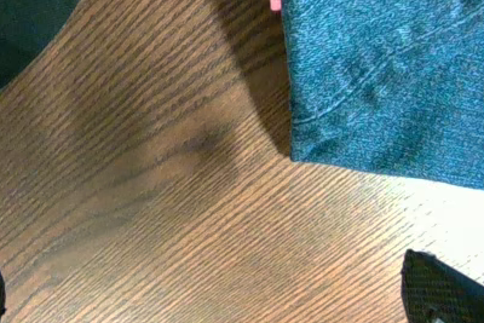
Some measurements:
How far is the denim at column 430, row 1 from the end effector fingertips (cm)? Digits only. 10.9
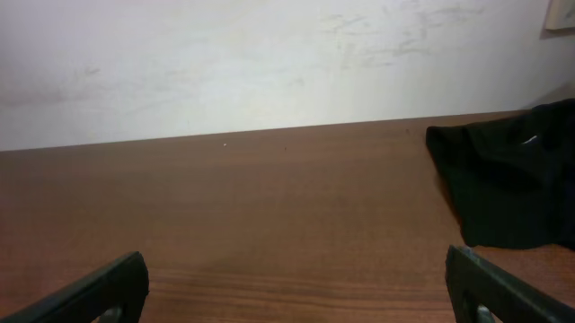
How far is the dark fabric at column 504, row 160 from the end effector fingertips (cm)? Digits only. 34.4
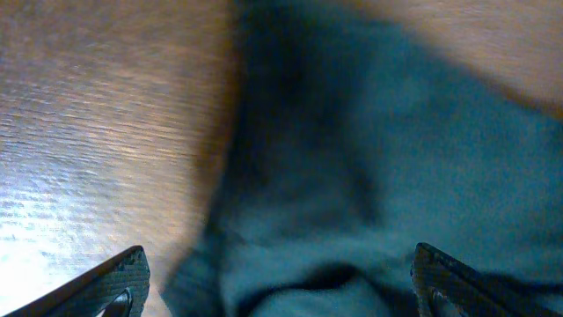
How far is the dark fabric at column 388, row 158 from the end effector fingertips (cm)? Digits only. 6.4
